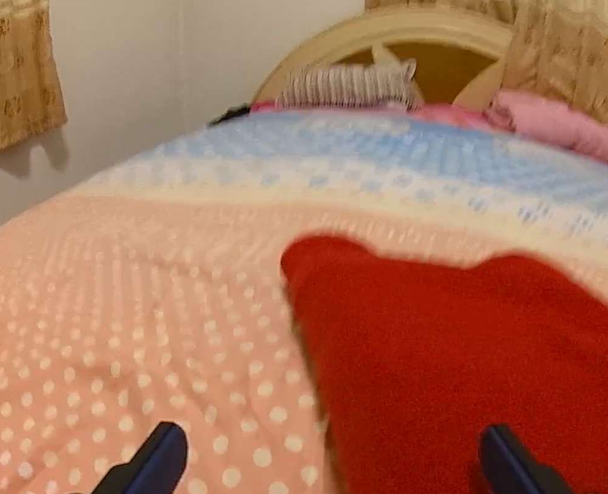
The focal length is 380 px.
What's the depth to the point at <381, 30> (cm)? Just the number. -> 161.6
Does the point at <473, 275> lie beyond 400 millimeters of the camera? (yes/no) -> No
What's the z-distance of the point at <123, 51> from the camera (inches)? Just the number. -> 62.3
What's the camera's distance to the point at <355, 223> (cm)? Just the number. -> 39.5
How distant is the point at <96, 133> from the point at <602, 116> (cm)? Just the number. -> 243.5
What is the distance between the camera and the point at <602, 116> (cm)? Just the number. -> 133.5
